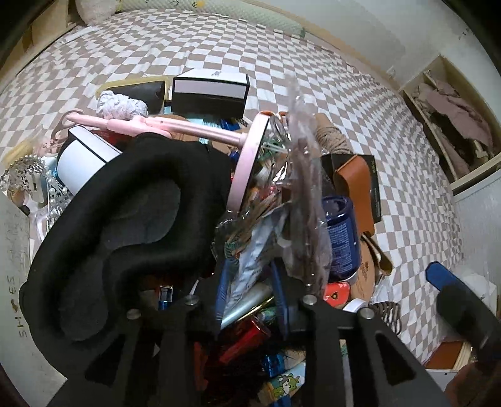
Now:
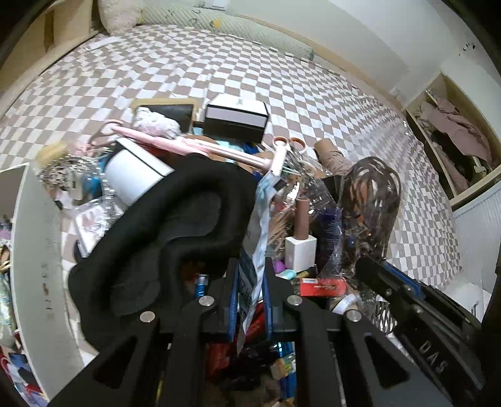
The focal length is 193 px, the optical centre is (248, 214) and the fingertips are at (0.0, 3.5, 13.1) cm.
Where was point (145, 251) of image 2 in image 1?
[88, 263]
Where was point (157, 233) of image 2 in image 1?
[98, 240]
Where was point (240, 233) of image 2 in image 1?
[205, 238]
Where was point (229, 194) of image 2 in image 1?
[191, 182]
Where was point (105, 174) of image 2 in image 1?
[57, 171]
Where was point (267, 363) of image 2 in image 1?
[253, 389]
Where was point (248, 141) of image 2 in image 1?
[228, 117]
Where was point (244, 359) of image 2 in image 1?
[223, 385]
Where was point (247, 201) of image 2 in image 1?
[219, 191]
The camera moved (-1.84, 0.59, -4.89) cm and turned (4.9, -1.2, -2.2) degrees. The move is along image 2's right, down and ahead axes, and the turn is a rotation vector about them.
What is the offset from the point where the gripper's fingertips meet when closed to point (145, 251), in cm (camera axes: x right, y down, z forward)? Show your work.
Same point in image 1: (88, 263)
Lens distortion: too large to triangulate
Depth ≈ 13.2 cm
Right of the camera ≈ -7.9 cm
Down from the camera ≈ 2.8 cm
From the fingertips = (right, down, depth) − fingertips = (-7.9, 2.8, 13.2) − (0.0, 3.5, 13.1) = (-7.9, -0.7, 0.1) cm
If I closed now, would that point be between the fingertips? no
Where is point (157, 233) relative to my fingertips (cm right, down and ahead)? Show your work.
Same point in image 1: (98, 240)
Lens distortion: too large to triangulate
Depth ≈ 14.1 cm
Right of the camera ≈ -7.2 cm
Down from the camera ≈ 1.5 cm
From the fingertips = (right, down, depth) − fingertips = (-7.2, 1.5, 14.1) − (0.0, 3.5, 13.1) = (-7.2, -2.0, 1.0) cm
If I closed now, would that point be between the fingertips? no
